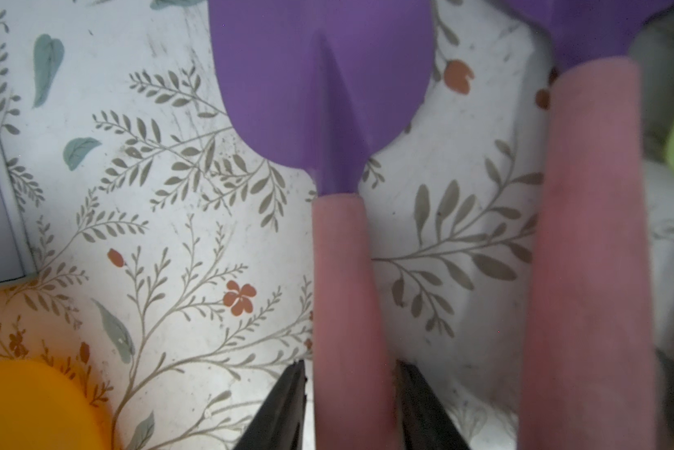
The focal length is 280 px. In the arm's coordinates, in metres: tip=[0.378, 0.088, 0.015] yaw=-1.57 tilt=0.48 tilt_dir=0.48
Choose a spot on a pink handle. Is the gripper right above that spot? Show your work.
Pink handle: pixel (588, 387)
Going straight down, the gripper lands at: (355, 380)
Offset right in the picture ≈ 0.056 m
Offset up in the picture ≈ 0.021 m (measured parallel to the ground, though from here the point appears below the landing spot)
Picture right, in the arm's axes = (cos(yaw), sin(yaw)) = (cos(-1.57), sin(-1.57)) = (0.001, -1.000)
Picture up, in the arm's axes = (-sin(yaw), cos(yaw)) = (1.000, 0.001)
Move = offset right × picture right + offset up × picture up = 0.056 × (0.001, -1.000) + 0.021 × (1.000, 0.001) = (0.021, -0.056) m
New position = tip + move = (0.378, 0.088) + (0.021, -0.056) = (0.399, 0.032) m
Length of the move = √(0.021² + (-0.056)²) = 0.060 m
Lined up (within 0.02 m)? 0.060 ≥ 0.02, so no
